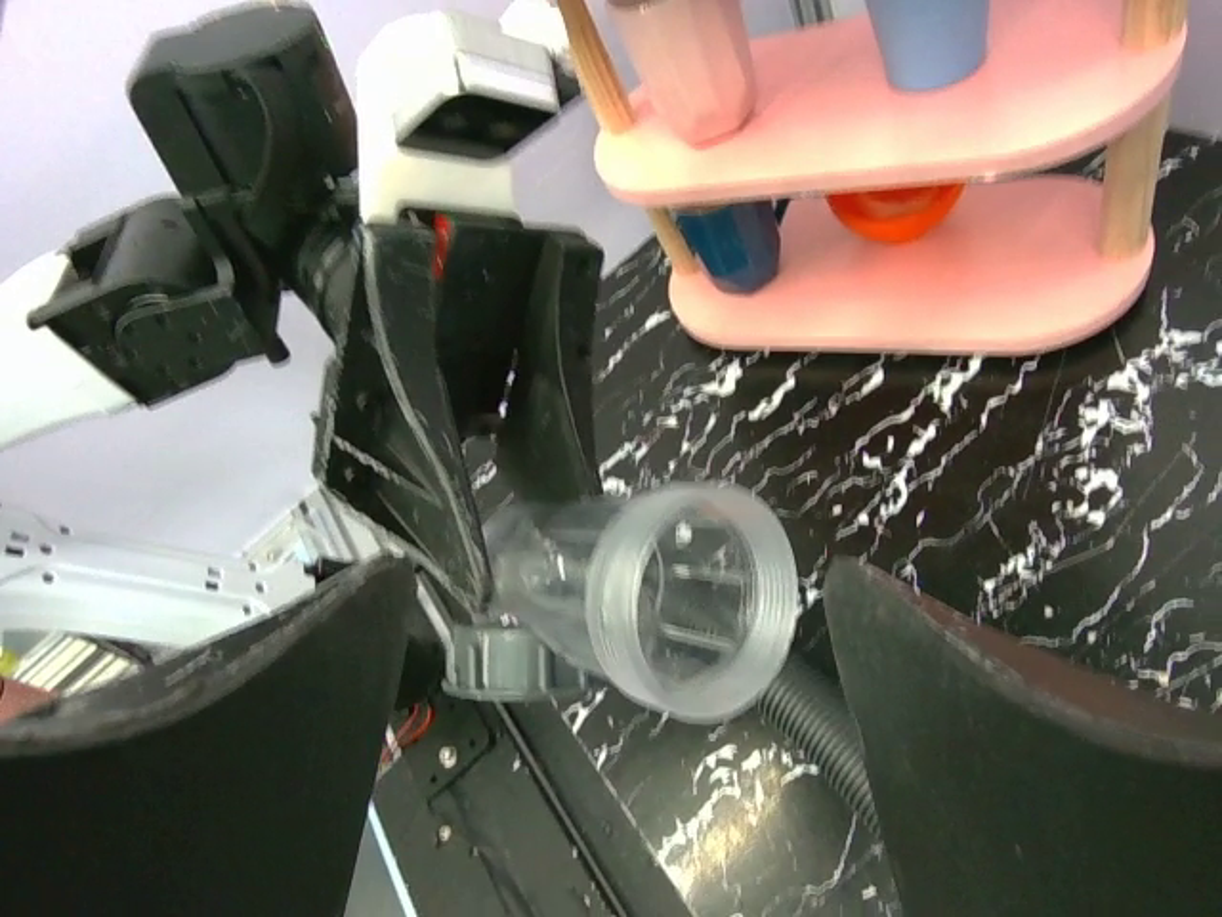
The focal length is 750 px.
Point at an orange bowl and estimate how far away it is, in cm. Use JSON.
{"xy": [898, 214], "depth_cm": 59.5}
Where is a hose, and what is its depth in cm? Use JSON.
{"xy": [804, 705], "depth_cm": 45.9}
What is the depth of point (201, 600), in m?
0.47
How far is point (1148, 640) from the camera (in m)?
0.43
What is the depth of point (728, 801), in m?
0.48
